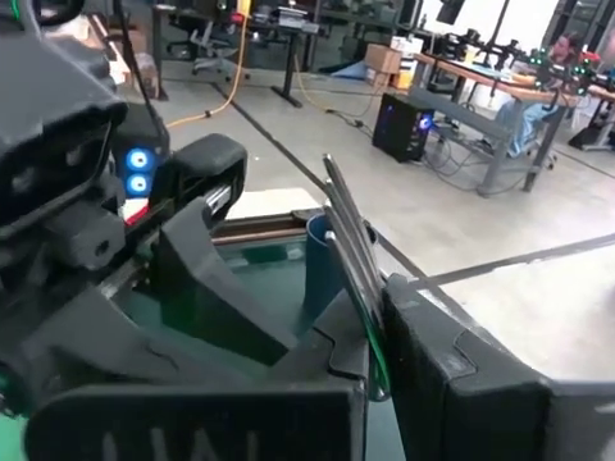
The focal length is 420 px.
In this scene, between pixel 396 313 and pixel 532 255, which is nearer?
pixel 396 313

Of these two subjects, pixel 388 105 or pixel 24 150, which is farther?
pixel 388 105

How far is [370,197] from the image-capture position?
9.862 feet

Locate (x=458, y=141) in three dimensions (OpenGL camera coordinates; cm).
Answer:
(135.8, 80.4, -362.9)

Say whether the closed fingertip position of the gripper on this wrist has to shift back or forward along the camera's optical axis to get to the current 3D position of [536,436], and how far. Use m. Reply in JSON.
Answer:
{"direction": "back", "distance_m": 0.074}

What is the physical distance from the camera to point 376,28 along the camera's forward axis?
216.24 inches

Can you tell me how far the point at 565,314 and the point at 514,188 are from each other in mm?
1794

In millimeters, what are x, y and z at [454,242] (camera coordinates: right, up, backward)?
(938, -78, -2578)

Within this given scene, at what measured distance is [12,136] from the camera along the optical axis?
0.387 feet

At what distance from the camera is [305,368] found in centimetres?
6.2

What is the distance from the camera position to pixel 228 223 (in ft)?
2.128

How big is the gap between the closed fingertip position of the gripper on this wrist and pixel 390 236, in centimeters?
248.7

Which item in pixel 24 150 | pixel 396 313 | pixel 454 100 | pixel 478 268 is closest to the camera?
pixel 396 313

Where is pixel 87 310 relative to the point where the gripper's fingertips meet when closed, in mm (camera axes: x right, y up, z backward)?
(-91, -8, -32)

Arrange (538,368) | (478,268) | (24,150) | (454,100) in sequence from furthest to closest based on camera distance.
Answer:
1. (454,100)
2. (478,268)
3. (538,368)
4. (24,150)

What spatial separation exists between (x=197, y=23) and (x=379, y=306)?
220.51 inches

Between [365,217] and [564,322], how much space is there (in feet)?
4.266

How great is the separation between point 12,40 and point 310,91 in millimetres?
5683

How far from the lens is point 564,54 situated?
9.836 feet

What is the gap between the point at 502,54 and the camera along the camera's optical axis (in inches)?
136.19

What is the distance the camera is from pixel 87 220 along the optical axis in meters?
0.159

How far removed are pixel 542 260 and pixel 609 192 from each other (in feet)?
6.816

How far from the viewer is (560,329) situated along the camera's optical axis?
1.951m

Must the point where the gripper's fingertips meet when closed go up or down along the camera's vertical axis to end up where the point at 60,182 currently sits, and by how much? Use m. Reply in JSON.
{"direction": "up", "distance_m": 0.034}

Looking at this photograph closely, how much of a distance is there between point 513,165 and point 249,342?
3.739 m

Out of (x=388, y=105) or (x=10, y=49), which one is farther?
(x=388, y=105)

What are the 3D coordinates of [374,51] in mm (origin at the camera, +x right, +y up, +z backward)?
(919, 2432, -5559)
